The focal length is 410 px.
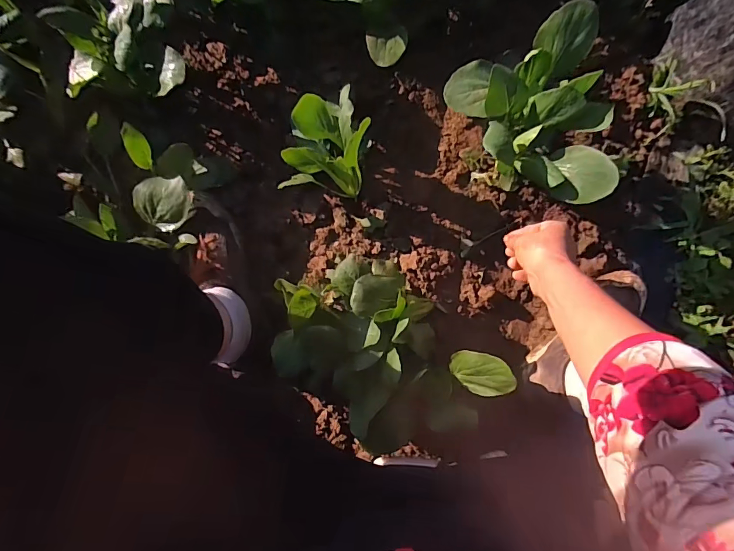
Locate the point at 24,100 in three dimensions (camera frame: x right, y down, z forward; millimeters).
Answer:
(-425, -217, 513)

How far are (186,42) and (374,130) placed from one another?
0.938 feet

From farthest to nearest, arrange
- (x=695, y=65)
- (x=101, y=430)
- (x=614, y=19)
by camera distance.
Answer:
(x=614, y=19)
(x=695, y=65)
(x=101, y=430)

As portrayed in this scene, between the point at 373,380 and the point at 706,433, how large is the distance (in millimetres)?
315

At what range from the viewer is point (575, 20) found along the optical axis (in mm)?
467

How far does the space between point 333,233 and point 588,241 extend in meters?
0.366

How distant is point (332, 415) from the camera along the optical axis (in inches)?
22.08

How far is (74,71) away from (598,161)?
615 mm

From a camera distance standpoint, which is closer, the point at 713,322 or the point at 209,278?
the point at 209,278

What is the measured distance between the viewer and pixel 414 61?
58.0 cm

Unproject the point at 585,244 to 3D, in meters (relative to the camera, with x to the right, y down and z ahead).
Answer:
(0.314, -0.045, 0.593)

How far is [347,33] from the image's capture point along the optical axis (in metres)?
0.565

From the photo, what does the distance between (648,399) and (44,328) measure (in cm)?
55.3

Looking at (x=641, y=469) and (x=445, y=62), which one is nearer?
(x=641, y=469)

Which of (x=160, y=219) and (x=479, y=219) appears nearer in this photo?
(x=160, y=219)

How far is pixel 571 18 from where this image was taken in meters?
0.467

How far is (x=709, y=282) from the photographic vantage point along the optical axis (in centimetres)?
61.5

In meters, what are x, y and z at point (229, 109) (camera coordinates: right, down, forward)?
(-0.191, -0.231, 0.575)

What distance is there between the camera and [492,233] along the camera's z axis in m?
0.585

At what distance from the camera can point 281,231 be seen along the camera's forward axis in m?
0.569

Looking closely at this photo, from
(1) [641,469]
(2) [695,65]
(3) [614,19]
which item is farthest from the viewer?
(3) [614,19]

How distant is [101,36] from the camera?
0.520 metres

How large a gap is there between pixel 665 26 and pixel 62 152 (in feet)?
2.829
